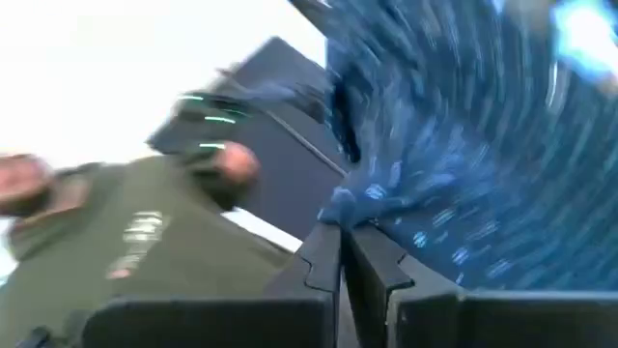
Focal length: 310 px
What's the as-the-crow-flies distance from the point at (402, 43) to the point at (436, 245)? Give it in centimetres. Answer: roughly 6.9cm
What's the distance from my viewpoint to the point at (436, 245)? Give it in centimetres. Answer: It's 10.3cm away.
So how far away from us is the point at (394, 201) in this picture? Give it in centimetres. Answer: It's about 9.9cm away.
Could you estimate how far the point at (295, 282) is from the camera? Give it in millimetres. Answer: It's 62mm away.
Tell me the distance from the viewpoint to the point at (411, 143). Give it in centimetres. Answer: The depth is 10.6cm.
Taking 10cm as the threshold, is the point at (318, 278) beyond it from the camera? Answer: no
